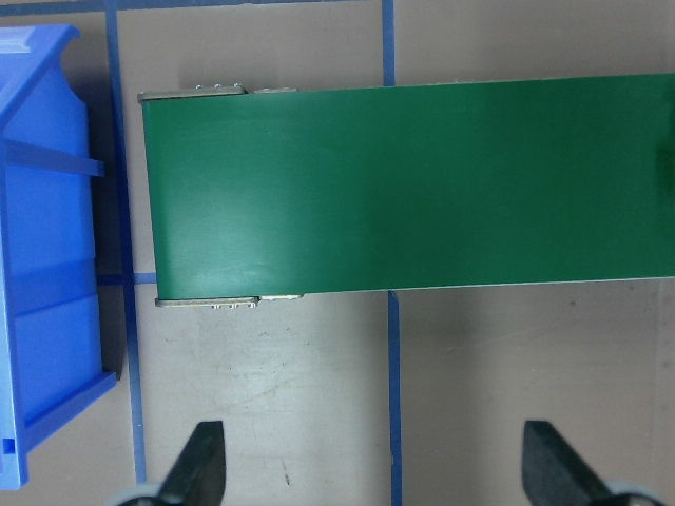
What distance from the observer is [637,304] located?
0.436 m

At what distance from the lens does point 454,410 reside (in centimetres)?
44.6

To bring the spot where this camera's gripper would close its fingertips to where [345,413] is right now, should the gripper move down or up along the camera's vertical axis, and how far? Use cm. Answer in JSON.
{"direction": "down", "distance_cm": 8.8}

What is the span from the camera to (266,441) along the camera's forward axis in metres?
0.451

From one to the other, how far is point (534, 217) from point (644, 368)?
20.1cm

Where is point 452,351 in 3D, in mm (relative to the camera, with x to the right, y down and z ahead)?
(102, 87, 441)

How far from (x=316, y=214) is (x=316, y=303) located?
10.5cm

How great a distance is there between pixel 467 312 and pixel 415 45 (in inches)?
9.33

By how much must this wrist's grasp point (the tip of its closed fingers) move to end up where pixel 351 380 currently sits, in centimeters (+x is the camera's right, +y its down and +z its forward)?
(-0.2, 5.6, 28.5)

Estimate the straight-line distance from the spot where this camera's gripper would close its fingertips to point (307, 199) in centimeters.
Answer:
22.9

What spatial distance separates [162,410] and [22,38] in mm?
326

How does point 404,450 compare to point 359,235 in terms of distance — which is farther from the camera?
point 404,450

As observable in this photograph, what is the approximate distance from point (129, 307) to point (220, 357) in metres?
0.094

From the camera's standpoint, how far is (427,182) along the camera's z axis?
14.22 inches

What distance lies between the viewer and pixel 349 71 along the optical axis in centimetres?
42.2

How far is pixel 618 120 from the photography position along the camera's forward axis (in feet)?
1.170

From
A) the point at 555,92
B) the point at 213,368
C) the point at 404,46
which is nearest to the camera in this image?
the point at 555,92

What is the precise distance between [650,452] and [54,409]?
0.506 meters

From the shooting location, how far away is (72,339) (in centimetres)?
39.2

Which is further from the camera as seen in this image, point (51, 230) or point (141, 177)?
point (141, 177)

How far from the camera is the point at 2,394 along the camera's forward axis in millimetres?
308

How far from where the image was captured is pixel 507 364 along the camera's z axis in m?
0.442

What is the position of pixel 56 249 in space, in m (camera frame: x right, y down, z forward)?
(-0.216, -0.004, 0.371)

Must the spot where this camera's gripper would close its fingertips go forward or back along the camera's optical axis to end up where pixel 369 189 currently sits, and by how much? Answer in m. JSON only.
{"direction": "forward", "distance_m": 0.202}

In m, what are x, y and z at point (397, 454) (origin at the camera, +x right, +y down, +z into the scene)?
(0.052, 0.184, 0.450)

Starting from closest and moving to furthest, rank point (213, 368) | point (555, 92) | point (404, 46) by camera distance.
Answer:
1. point (555, 92)
2. point (404, 46)
3. point (213, 368)

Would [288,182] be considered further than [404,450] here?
No
